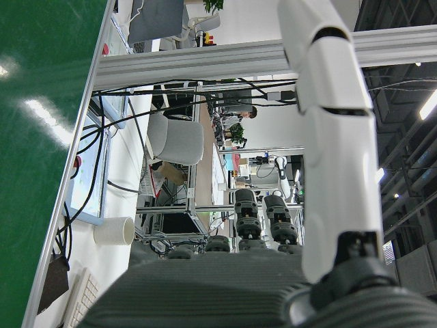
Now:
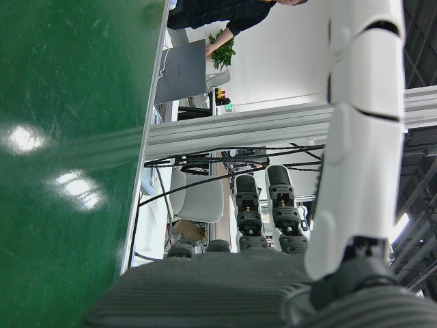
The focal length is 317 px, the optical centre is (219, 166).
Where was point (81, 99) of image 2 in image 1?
[27, 15]
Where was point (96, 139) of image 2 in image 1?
[42, 50]
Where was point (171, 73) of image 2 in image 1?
[149, 11]
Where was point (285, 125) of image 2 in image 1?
[232, 60]
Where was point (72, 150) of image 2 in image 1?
[18, 55]
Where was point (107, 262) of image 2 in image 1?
[54, 149]
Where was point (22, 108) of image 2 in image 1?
out of view
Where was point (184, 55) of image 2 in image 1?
out of view
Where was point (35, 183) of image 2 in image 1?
out of view
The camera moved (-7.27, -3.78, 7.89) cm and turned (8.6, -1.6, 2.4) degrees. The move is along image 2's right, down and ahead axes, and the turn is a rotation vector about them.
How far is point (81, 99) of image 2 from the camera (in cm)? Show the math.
Match in image 1: (27, 15)
Lens distortion: small
Without the rotation = (27, 15) rotated by (-8.6, 1.6, -2.4) degrees = (44, 79)
Disparity in x = 44 - 81 = -37 px
Pixels from centre = 44 - 219 = -175 px
Depth = (focal length * move right - pixels from centre * move ahead) / disparity = (317 * (-7.27) - (-175) * 7.89) / (-37) = (-2304.59 - (-1380.75)) / (-37) = -923.84 / (-37) = 25.0 cm
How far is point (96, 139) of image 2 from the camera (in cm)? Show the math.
Match in image 1: (42, 50)
Lens distortion: small
Without the rotation = (42, 50) rotated by (-8.6, 1.6, -2.4) degrees = (57, 110)
Disparity in x = 57 - 96 = -39 px
Pixels from centre = 57 - 219 = -162 px
Depth = (focal length * move right - pixels from centre * move ahead) / disparity = (317 * (-7.27) - (-162) * 7.89) / (-39) = (-2304.59 - (-1278.18)) / (-39) = -1026.41 / (-39) = 26.3 cm
